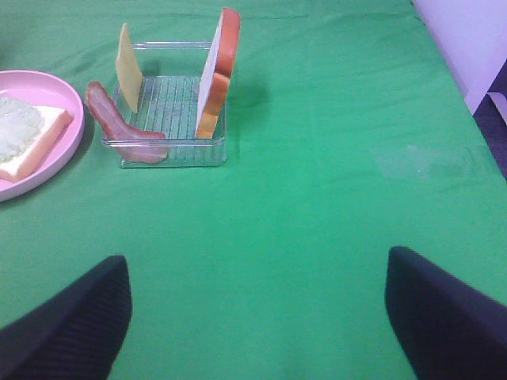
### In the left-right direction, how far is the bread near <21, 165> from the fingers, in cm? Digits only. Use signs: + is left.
+24.2

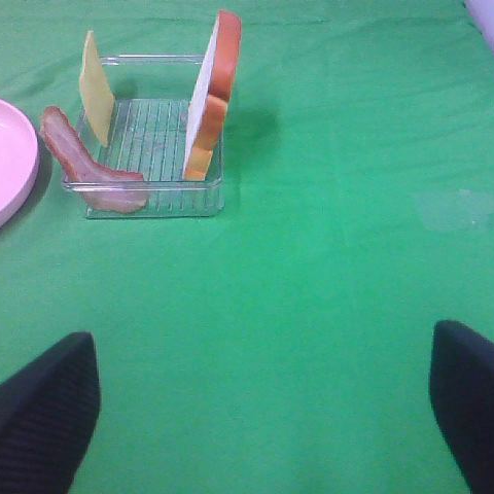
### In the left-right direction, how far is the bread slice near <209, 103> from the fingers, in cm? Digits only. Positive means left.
+3.3

